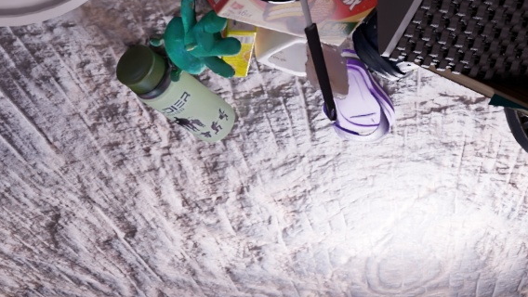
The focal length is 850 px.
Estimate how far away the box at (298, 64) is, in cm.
121.6
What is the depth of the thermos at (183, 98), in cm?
133.3
